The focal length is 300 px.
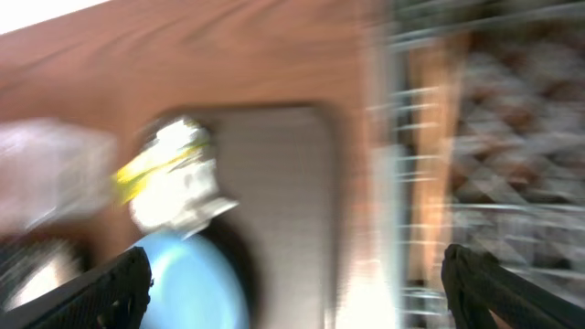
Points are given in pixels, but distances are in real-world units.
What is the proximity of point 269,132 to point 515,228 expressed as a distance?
26.8 centimetres

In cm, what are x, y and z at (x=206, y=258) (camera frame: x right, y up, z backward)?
(-10.6, -12.1, -37.6)

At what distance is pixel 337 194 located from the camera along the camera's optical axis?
0.333 meters

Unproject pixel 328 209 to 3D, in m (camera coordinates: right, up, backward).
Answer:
(0.044, -0.053, -0.336)

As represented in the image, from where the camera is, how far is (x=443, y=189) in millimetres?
276

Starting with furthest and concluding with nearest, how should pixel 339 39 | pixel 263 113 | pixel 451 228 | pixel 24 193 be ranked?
pixel 24 193 > pixel 263 113 > pixel 339 39 > pixel 451 228

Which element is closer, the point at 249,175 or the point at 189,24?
the point at 249,175

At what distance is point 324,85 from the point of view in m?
0.346

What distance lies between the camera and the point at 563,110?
0.845ft

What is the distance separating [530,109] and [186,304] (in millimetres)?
454

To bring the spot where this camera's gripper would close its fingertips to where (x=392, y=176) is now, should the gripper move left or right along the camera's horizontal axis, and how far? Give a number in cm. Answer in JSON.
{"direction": "right", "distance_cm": 10.7}

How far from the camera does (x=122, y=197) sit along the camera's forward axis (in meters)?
0.459

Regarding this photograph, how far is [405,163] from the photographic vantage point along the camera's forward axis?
300mm

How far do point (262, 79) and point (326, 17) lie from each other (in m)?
0.105

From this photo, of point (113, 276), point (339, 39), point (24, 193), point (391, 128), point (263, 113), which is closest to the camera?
point (113, 276)

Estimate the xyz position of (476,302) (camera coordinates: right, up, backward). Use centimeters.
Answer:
(4.6, -3.5, -7.3)

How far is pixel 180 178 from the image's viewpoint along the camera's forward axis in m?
0.373

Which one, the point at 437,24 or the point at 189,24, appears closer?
the point at 437,24

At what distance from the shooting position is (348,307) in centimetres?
32.2

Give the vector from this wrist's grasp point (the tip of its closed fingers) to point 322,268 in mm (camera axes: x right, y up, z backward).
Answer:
(37, -84, -241)

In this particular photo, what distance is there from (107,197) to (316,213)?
340mm

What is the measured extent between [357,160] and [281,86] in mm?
131

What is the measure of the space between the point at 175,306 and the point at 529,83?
1.587 ft

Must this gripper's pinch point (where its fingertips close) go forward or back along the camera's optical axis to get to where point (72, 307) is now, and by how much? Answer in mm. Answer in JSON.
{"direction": "back", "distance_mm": 31}

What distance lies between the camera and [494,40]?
10.97 inches

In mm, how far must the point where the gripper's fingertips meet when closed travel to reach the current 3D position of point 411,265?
242
